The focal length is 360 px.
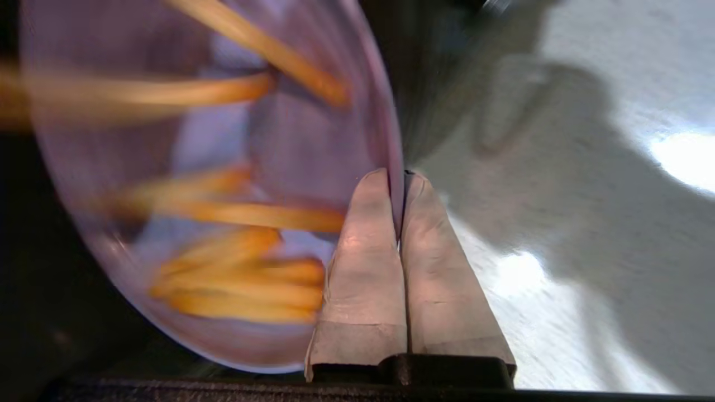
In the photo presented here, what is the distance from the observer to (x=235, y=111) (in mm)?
182

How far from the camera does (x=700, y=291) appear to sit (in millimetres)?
151

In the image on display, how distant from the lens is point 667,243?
5.93 inches

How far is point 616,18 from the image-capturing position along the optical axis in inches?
5.32

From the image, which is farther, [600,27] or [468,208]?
[468,208]

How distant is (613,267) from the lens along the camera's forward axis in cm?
16.4

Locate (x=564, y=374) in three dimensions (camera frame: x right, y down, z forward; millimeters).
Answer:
(113, 95, 193)

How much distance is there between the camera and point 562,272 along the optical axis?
176mm

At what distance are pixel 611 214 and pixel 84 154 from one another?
260mm

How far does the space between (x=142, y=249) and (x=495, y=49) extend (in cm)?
20.7

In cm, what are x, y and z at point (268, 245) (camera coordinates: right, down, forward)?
(-4.4, 2.2, 17.8)

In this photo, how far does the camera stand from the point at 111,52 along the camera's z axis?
0.170 metres

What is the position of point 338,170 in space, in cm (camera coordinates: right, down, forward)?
(-0.9, -1.4, 15.9)

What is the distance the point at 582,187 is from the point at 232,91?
0.173 meters

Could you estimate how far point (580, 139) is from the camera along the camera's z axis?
154 millimetres

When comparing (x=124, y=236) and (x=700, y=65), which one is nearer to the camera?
(x=700, y=65)

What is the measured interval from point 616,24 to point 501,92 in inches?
1.90

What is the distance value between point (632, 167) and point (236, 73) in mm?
184

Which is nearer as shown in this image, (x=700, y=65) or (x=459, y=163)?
(x=700, y=65)

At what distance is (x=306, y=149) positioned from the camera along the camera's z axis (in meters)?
0.167

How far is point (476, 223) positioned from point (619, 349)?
9.3cm
